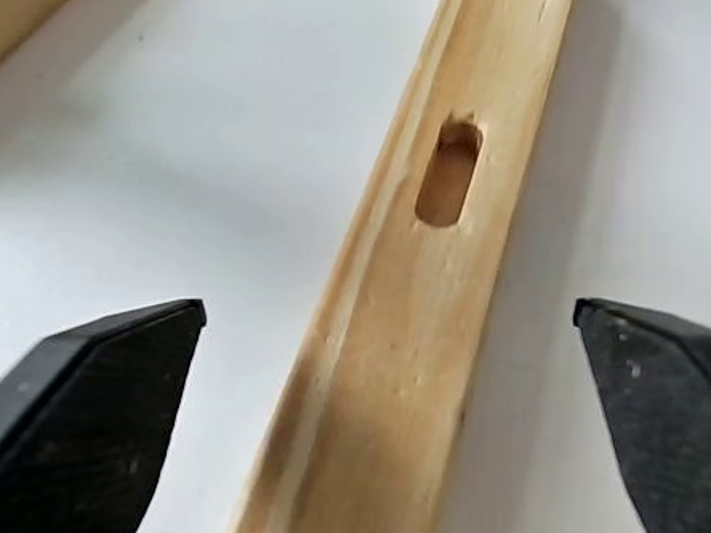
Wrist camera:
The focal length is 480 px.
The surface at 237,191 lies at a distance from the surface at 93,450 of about three inches.
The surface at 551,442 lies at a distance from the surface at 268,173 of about four inches.
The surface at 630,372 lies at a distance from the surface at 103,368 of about three inches.
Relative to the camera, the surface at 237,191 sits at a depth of five inches.
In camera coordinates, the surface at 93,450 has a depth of three inches.
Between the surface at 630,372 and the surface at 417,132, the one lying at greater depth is the surface at 417,132.
